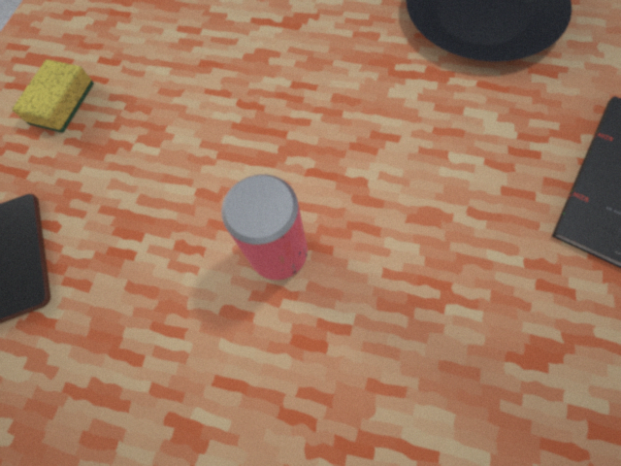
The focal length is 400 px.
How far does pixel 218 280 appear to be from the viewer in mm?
439

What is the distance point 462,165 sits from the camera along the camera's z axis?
473 millimetres

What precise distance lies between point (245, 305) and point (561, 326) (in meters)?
0.33

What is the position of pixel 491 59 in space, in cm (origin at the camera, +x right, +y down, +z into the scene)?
(23.0, -22.0, 50.3)

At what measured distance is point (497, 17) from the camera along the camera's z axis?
551 mm

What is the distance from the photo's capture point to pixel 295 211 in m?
0.33

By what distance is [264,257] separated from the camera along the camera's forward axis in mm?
358

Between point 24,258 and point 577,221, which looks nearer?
point 577,221

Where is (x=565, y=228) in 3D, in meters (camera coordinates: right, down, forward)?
(0.274, -0.005, 0.425)

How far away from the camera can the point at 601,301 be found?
1.329ft

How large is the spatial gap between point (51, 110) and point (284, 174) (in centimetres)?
31.0

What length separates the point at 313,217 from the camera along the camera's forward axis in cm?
46.0

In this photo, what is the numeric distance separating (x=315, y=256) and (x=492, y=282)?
0.623 ft

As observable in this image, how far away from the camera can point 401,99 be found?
0.52 m

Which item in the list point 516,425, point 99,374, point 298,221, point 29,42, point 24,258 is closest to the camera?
point 298,221

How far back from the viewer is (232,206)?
335mm

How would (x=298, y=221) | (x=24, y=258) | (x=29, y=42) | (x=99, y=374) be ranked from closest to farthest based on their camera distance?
(x=298, y=221) → (x=99, y=374) → (x=24, y=258) → (x=29, y=42)

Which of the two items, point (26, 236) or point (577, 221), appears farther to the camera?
point (26, 236)

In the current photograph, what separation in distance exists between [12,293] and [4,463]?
0.17m

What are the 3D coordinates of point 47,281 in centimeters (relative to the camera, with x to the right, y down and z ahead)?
(-29.7, 5.4, 44.6)

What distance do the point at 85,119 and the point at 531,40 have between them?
23.79 inches

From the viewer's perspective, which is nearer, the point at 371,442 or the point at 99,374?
the point at 371,442

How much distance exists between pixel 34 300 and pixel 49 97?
263 mm
